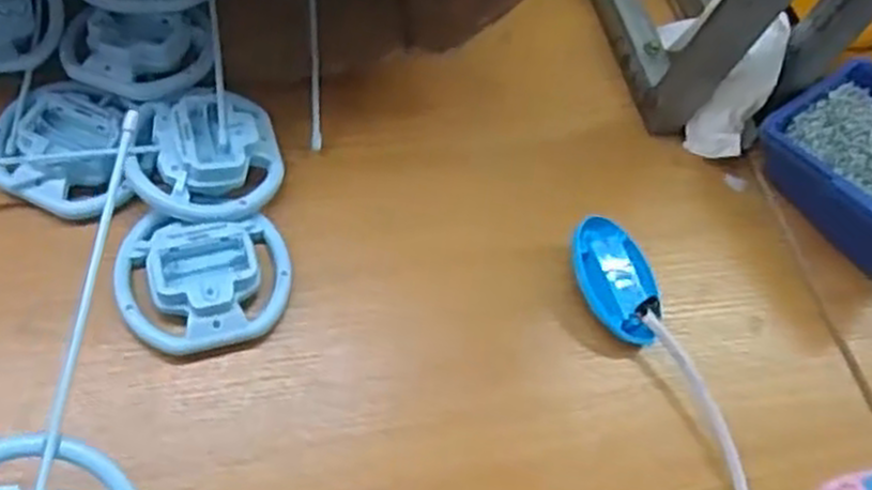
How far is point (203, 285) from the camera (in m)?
0.495
